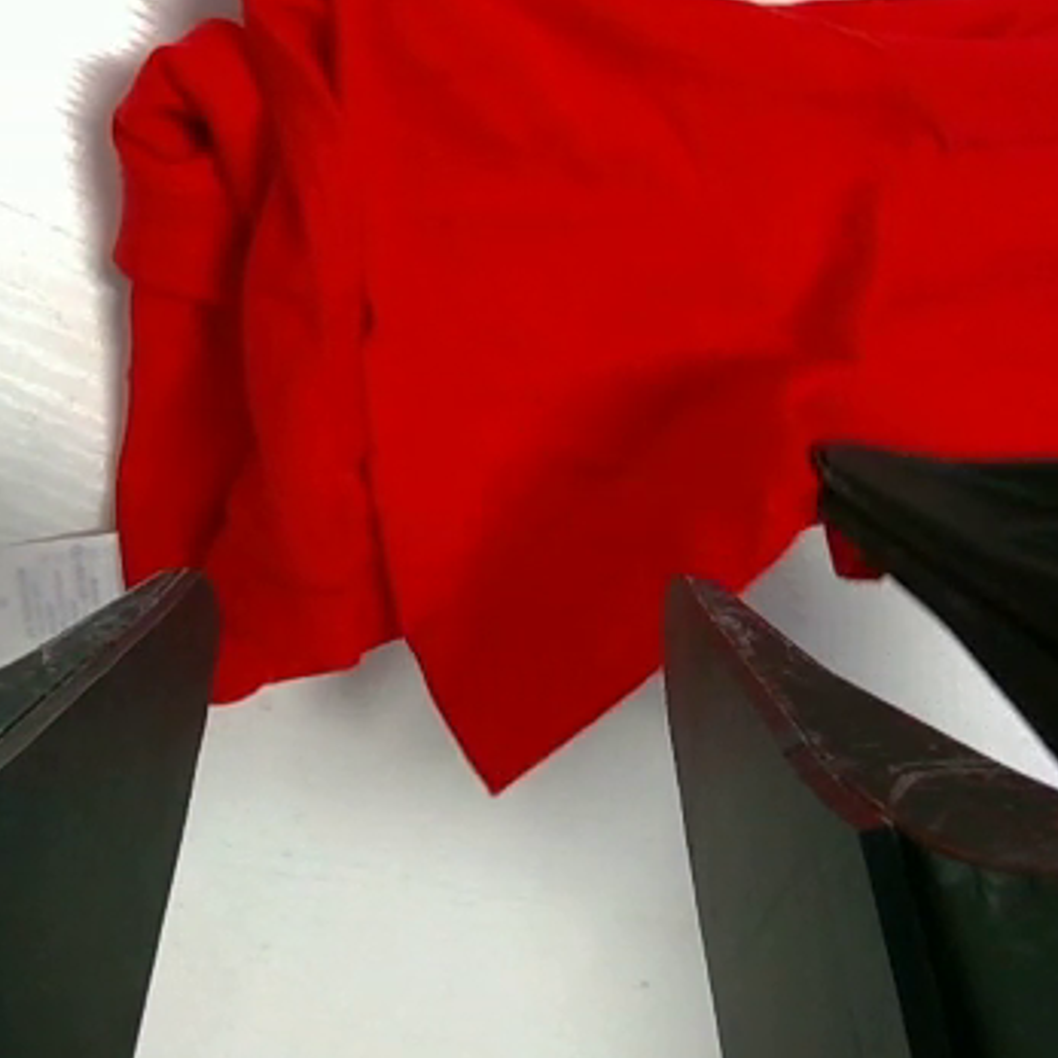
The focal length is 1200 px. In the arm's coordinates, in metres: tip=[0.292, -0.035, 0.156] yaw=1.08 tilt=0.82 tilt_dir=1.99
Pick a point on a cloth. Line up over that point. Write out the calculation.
Cloth: pixel (516, 257)
Going straight down, the gripper lands at: (108, 400)
Offset right in the picture ≈ 0.090 m
Offset up in the picture ≈ 0.029 m
Picture right, in the arm's axes = (cos(yaw), sin(yaw)) = (cos(1.08), sin(1.08)) = (0.471, 0.882)
Picture up, in the arm's axes = (-sin(yaw), cos(yaw)) = (-0.882, 0.471)
Move = offset right × picture right + offset up × picture up = 0.090 × (0.471, 0.882) + 0.029 × (-0.882, 0.471) = (0.017, 0.093) m
Goal = tip + move = (0.292, -0.035) + (0.017, 0.093) = (0.309, 0.058) m
Length of the move = √(0.017² + 0.093²) = 0.095 m
Lined up before the move (within 0.02 m)? 0.095 ≥ 0.02, so no
